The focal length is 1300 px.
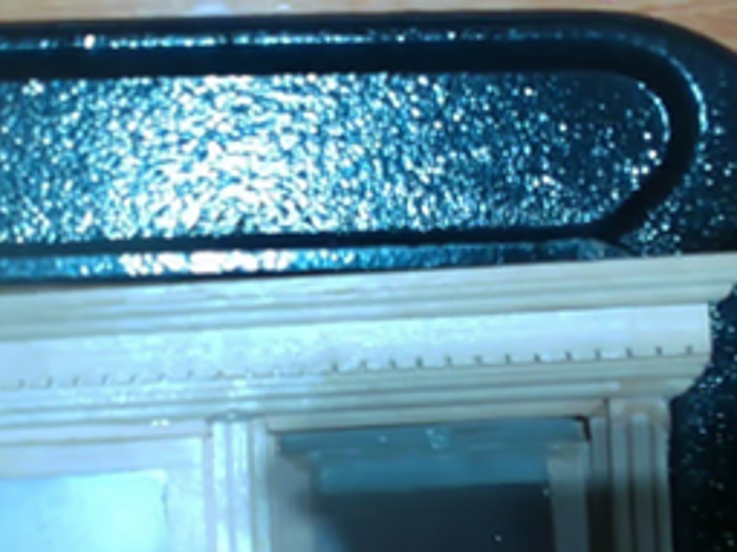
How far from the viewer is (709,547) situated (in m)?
0.228

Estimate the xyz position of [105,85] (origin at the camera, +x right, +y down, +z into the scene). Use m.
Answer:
(-0.045, -0.033, 0.224)

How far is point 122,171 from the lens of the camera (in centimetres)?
22.3

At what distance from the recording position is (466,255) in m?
0.222

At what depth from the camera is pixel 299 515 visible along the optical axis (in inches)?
8.54

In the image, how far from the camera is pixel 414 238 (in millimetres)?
227

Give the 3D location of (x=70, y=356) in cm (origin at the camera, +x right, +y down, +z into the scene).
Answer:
(-4.8, 1.3, 20.7)

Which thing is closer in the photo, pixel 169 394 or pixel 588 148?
pixel 169 394

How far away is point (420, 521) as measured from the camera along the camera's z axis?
8.63 inches

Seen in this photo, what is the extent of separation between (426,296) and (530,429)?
30mm

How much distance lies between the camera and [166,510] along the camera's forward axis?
215 millimetres

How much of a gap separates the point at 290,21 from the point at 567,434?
0.084 m

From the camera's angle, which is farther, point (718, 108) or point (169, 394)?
point (718, 108)

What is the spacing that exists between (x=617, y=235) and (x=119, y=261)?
0.277 feet

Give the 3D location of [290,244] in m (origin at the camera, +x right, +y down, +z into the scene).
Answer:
(-0.013, -0.006, 0.225)

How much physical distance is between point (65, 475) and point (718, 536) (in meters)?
0.111

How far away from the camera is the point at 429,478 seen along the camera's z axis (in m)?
0.219

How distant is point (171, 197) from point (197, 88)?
0.019 m

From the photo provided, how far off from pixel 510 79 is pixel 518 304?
4.3 cm

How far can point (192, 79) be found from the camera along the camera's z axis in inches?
8.86
